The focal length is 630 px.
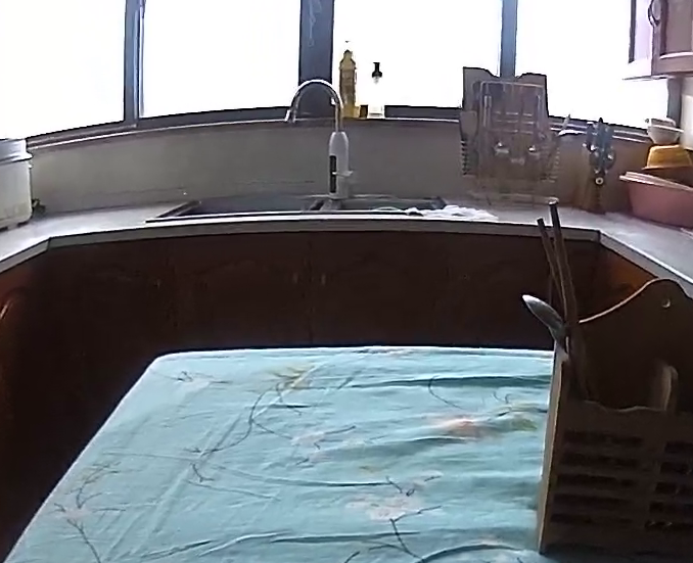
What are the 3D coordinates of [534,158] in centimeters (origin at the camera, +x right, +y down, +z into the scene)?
(60.1, -42.6, 202.0)

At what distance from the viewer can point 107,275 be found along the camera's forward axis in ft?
5.602

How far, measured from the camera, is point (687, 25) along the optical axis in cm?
165.9

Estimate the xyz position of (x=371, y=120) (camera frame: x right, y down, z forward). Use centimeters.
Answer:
(7.7, -56.7, 216.3)

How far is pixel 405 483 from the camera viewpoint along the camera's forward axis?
0.519 metres

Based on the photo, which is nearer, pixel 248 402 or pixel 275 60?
pixel 248 402

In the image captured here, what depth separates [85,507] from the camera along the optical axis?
48.9 centimetres

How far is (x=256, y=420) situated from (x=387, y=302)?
107.0cm

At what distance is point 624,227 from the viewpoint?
5.639 ft

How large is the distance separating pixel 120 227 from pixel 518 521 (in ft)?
4.911

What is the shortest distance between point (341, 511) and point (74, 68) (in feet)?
7.953

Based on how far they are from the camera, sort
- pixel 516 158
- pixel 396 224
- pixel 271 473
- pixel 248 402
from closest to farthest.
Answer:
pixel 271 473, pixel 248 402, pixel 396 224, pixel 516 158

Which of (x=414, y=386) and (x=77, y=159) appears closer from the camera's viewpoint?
(x=414, y=386)

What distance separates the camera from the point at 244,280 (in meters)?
1.692

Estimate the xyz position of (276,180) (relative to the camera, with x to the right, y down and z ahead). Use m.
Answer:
(-0.248, -0.366, 2.239)

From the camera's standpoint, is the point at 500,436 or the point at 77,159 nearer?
the point at 500,436

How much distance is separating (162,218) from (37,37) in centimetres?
129.6

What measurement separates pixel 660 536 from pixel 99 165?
228.9cm

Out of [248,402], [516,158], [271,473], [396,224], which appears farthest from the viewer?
[516,158]

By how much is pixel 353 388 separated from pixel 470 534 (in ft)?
0.914

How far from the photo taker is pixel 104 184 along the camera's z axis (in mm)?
2279

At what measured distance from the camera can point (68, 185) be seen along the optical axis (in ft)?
7.495

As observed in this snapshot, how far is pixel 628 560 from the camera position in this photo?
0.408 meters
